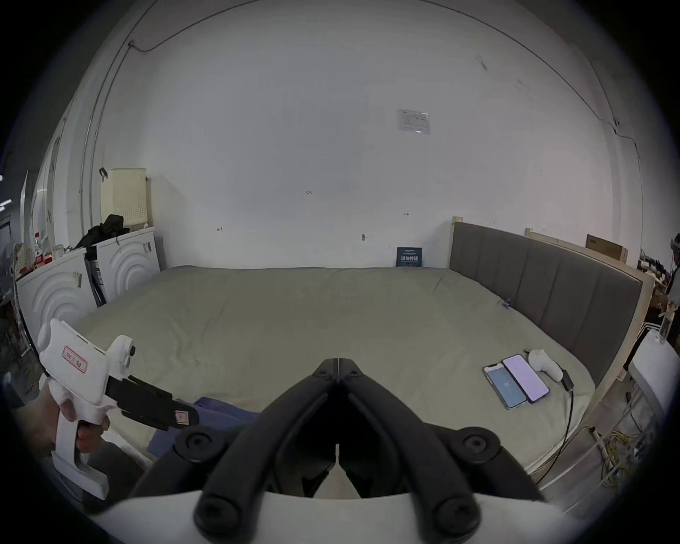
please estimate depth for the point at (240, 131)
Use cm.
100.9 cm from the camera.
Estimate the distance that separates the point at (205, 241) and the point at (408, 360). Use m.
Approximately 1.440 m.
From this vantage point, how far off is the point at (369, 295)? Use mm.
834 mm, roughly.
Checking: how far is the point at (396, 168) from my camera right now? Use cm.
The depth is 110.8 cm.
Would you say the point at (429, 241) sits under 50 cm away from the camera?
No
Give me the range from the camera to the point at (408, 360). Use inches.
Somewhere near 18.0 in.
